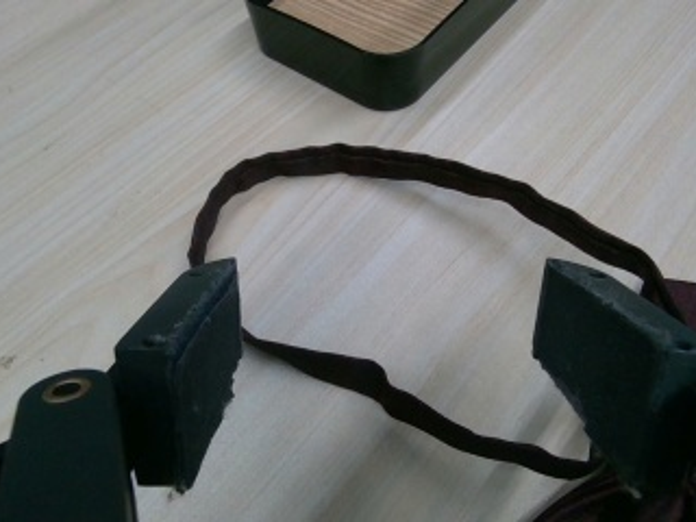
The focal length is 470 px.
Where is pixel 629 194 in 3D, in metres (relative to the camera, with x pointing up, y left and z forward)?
(0.026, -0.110, 0.183)

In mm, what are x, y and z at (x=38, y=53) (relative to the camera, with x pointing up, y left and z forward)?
(113, 168, 252)

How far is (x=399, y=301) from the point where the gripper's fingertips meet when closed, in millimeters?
57

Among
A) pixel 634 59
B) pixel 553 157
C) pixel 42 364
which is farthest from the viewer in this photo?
pixel 634 59

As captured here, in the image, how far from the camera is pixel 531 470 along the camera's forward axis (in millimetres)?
140

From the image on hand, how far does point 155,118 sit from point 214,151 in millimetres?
39

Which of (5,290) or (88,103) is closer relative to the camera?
(5,290)

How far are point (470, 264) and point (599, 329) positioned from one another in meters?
0.094

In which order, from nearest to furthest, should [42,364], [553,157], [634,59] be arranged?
[42,364] → [553,157] → [634,59]

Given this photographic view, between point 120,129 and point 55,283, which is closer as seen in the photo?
point 55,283

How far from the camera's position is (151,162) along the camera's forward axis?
20.8 cm

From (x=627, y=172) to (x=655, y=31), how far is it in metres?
0.093

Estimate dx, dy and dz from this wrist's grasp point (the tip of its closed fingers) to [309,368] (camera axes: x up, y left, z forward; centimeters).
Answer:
(-2.9, 2.3, 4.5)

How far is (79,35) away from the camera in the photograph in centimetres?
25.7

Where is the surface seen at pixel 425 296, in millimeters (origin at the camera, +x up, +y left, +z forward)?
(-13, -28, 168)

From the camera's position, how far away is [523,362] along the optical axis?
155 mm

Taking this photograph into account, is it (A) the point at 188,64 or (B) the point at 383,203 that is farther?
(A) the point at 188,64

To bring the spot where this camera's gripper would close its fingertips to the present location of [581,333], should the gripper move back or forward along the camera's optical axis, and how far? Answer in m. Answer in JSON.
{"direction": "back", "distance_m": 0.028}

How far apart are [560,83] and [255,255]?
158 mm

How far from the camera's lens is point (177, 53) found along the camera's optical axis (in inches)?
9.59

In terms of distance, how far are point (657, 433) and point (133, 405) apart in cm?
7.7

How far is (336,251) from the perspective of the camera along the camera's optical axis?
0.180 m

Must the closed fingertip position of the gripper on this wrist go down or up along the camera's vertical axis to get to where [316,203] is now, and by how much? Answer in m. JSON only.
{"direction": "up", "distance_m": 0.030}

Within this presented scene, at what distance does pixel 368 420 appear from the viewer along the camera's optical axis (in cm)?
14.9

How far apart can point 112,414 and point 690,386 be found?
8.0cm

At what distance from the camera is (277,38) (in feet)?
0.719

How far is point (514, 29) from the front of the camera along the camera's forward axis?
0.234 m
